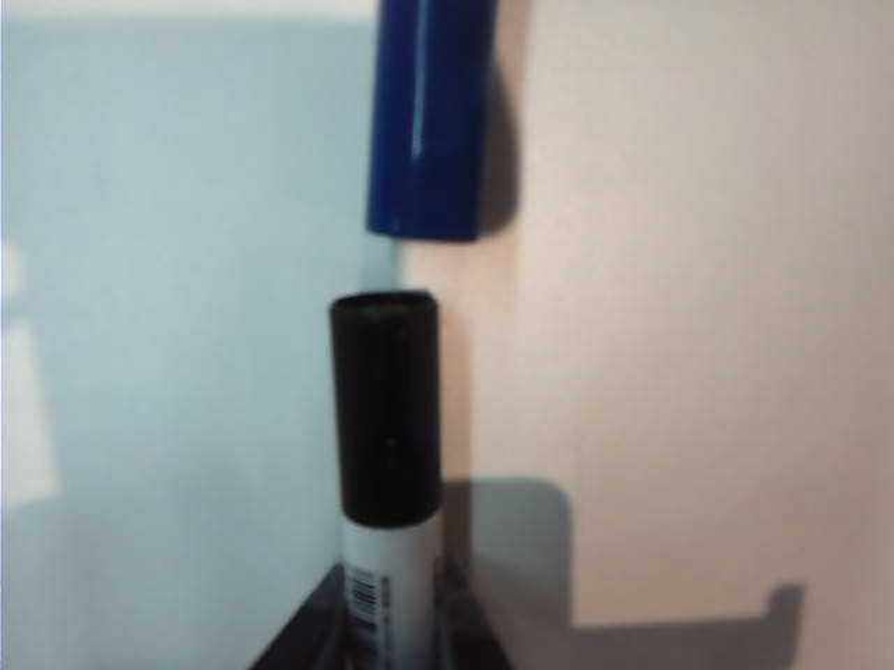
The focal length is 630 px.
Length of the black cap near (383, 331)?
3.1 centimetres.
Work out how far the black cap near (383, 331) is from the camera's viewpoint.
7.8 centimetres.
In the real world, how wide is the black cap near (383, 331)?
1.3 centimetres.
